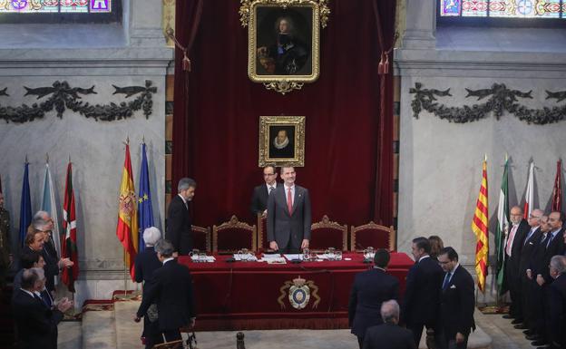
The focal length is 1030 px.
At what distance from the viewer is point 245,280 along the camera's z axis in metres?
11.3

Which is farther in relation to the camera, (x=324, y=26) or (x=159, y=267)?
(x=324, y=26)

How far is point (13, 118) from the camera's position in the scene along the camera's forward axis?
43.8 feet

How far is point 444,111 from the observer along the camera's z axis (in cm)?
1402

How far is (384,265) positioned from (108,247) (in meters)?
5.26

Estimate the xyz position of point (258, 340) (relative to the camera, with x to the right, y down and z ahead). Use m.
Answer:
(-0.26, 1.80, 11.19)

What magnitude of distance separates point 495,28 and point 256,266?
558cm

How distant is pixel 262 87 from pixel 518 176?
3.73 meters

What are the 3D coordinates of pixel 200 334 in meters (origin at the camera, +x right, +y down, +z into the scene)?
(-0.90, 1.76, 11.38)

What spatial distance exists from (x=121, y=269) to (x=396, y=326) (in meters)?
6.34

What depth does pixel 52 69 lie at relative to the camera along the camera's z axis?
13.5 metres

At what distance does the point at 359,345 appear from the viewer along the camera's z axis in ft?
33.9

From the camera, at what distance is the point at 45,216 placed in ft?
37.2

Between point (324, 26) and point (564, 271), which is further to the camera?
point (324, 26)

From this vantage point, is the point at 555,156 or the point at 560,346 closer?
the point at 560,346

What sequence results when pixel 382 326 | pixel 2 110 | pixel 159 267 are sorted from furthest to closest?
1. pixel 2 110
2. pixel 159 267
3. pixel 382 326

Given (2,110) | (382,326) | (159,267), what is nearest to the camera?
(382,326)

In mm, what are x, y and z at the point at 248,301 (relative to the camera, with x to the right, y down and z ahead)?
(-376, 1403, 11414)

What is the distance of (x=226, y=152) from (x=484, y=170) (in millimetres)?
3487

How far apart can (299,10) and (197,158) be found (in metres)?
2.39

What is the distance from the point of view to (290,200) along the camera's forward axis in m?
12.5

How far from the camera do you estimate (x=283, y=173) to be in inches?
492

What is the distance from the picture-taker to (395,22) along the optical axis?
13859 mm
